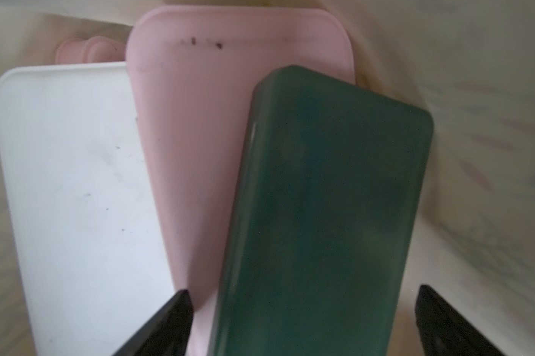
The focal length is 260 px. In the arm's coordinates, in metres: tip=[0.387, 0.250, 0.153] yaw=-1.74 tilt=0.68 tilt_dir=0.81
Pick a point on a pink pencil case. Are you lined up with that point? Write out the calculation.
Pink pencil case: pixel (201, 52)
Spot straight below the gripper: (297, 295)
Offset right in the picture ≈ -0.039 m
Offset up in the picture ≈ 0.085 m
Picture right, in the arm's axes = (cos(yaw), sin(yaw)) = (cos(-1.74), sin(-1.74)) = (-0.168, -0.986)
Picture up, in the arm's axes = (-sin(yaw), cos(yaw)) = (0.986, -0.168)
Move = offset right × picture right + offset up × picture up = -0.039 × (-0.168, -0.986) + 0.085 × (0.986, -0.168) = (0.090, 0.024) m
Goal = tip + move = (0.387, 0.250) + (0.090, 0.024) = (0.477, 0.274) m
Distance to move = √(0.090² + 0.024²) = 0.093 m
Lined up (within 0.02 m)? 0.093 ≥ 0.02, so no
